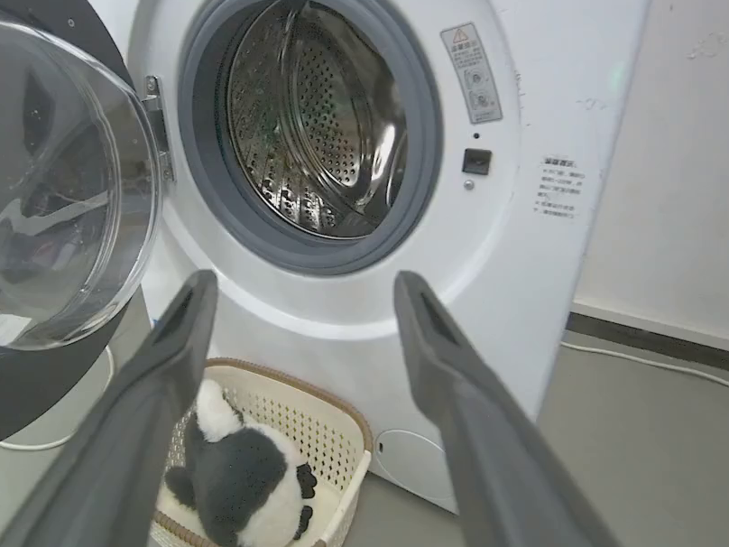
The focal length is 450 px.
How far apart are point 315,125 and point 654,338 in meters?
0.77

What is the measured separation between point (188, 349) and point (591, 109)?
347 millimetres

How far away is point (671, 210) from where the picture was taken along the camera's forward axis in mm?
831

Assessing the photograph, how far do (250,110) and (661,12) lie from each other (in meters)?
0.64

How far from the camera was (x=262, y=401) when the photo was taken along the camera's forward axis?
0.64m

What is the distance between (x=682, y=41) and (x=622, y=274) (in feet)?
1.33

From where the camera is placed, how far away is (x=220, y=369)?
2.098ft

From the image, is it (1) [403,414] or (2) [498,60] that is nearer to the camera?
(2) [498,60]

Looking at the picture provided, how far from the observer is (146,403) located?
2.91 inches

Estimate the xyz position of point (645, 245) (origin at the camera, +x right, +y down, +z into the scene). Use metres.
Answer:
(0.502, -0.051, 0.875)

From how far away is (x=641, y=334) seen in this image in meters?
0.95

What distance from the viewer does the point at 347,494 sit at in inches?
18.13

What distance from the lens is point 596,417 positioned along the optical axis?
810 millimetres

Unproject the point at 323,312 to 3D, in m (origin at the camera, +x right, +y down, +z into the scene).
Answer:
(-0.053, 0.049, 0.565)

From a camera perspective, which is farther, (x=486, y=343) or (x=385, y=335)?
(x=385, y=335)

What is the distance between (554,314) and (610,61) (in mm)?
205

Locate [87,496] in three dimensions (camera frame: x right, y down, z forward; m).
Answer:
(-0.038, 0.031, 0.057)

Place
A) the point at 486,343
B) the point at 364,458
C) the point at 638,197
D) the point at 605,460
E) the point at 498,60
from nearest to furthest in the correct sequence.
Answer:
the point at 498,60 < the point at 486,343 < the point at 364,458 < the point at 605,460 < the point at 638,197

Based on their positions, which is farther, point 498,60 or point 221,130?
point 221,130

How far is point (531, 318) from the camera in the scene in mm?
429

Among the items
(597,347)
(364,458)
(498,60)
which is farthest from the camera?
(597,347)

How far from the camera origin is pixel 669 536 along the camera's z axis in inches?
24.93

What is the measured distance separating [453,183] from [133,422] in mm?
392
